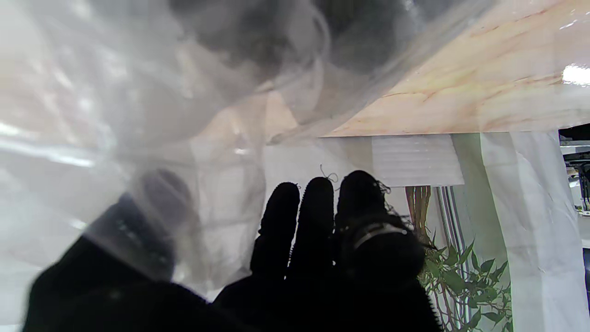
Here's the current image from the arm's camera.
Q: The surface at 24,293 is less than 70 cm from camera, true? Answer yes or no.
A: yes
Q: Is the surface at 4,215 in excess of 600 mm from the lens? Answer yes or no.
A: no
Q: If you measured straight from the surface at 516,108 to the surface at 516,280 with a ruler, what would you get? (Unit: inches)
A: 11.4 in
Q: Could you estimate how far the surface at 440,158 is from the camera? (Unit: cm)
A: 45.2 cm
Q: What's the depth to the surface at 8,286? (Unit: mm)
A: 323 mm
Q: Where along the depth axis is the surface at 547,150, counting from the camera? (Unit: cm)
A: 45.2 cm
